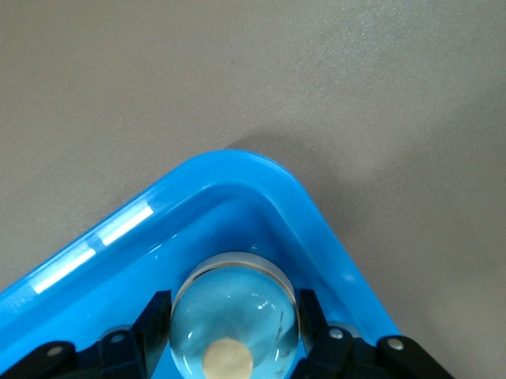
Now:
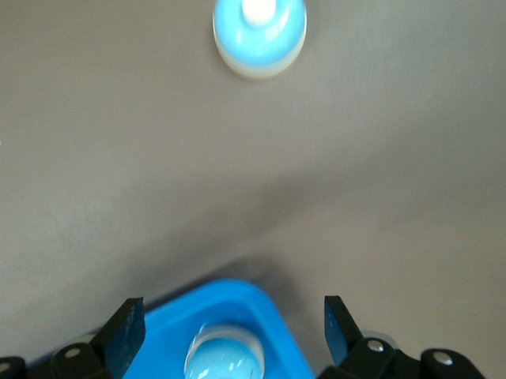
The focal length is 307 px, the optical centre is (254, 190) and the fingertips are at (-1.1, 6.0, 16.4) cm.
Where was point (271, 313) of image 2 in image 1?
[306, 209]
